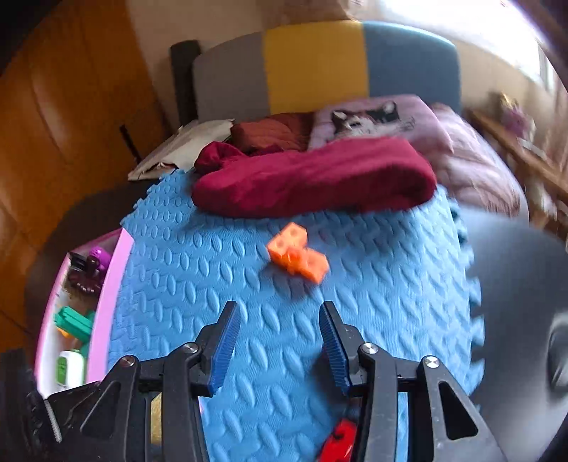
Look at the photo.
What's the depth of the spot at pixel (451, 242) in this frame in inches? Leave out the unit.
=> 8
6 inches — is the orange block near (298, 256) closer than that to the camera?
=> Nope.
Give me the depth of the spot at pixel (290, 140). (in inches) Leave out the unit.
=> 22
